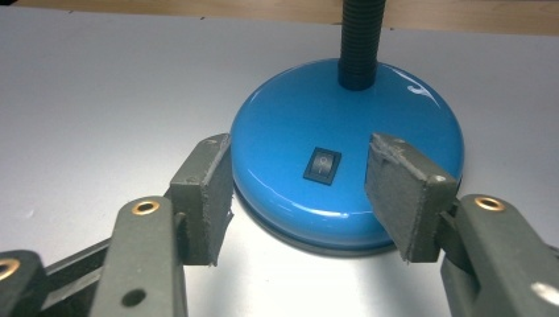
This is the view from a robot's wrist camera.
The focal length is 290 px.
Estimate the distance between the camera and the black rocker switch near 322,164. Round it. Reply in plain English.
The range from the camera to the black rocker switch near 322,164 is 15 centimeters.
